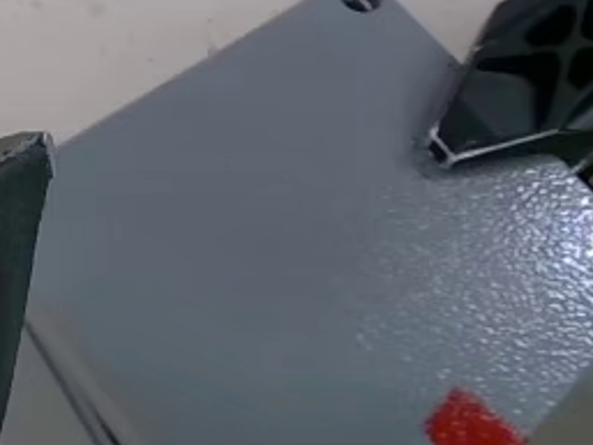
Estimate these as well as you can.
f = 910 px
Input: Say the depth of the grey lid at (305, 347).
Output: Roughly 0.128 m from the viewpoint.
Input: Depth estimate for the spot at pixel (351, 222), please.
Output: That's 0.137 m.
Input: Estimate the camera's range to the spot at pixel (425, 441).
Output: The depth is 0.126 m.
